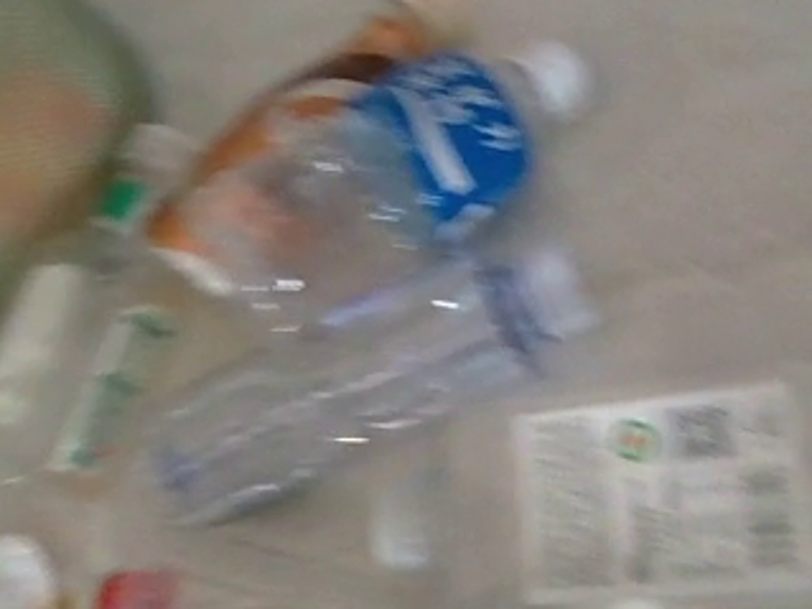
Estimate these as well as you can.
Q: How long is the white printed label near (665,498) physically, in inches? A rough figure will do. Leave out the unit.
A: 3
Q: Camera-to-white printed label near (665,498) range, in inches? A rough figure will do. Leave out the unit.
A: 12
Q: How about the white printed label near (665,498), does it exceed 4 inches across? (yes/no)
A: No
